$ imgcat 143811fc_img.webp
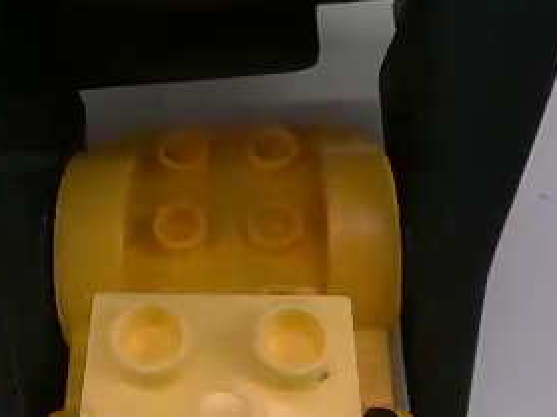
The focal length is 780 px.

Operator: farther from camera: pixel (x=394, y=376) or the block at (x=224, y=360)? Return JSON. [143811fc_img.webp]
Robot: {"result": "pixel (x=394, y=376)"}
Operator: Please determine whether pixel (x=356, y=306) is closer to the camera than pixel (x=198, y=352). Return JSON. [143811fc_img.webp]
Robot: {"result": false}
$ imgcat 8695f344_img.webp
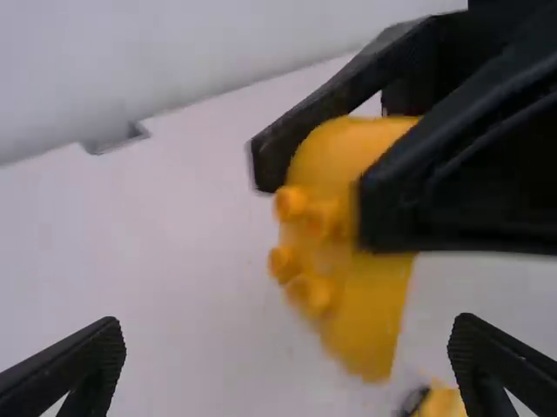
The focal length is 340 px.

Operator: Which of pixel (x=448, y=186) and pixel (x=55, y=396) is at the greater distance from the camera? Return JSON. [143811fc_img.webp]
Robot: {"result": "pixel (x=55, y=396)"}
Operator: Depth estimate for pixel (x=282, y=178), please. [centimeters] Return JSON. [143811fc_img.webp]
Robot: {"result_cm": 12.2}
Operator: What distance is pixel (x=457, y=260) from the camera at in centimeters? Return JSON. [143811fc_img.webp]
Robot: {"result_cm": 11.1}
